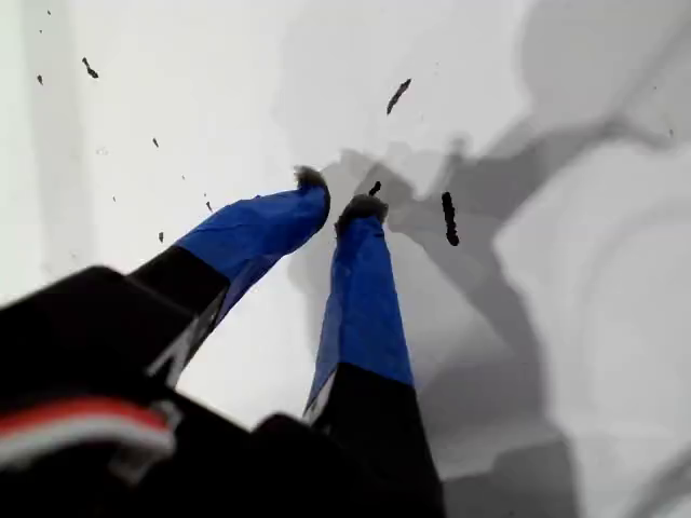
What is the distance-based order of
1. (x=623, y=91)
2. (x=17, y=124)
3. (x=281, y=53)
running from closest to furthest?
(x=623, y=91), (x=281, y=53), (x=17, y=124)

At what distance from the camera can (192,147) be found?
21.2cm

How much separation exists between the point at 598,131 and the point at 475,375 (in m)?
0.086

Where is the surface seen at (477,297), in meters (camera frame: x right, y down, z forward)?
(0.044, 0.013, 0.173)

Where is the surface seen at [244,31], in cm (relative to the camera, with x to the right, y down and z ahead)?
(-3.5, -8.1, 19.0)

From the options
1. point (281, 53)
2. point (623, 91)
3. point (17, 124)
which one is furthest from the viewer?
point (17, 124)

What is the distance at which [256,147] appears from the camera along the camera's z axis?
0.198m

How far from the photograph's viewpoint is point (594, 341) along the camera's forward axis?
159mm

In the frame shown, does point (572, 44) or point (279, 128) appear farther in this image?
point (279, 128)

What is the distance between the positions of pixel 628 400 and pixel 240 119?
161 millimetres

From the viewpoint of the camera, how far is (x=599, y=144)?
0.478 ft

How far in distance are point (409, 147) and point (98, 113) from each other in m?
0.144

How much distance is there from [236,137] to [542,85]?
0.359 feet

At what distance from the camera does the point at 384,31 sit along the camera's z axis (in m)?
0.166

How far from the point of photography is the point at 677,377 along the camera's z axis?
0.151 metres

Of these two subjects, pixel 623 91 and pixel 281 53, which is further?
pixel 281 53

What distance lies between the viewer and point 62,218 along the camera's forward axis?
0.859ft

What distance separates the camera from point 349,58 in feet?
0.569

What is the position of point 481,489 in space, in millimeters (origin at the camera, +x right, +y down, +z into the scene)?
(49, 82, 189)

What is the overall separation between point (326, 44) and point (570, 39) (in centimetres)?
7.5

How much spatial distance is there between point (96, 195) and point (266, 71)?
4.29 inches

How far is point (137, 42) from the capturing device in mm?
213

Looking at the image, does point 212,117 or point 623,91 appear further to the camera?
point 212,117
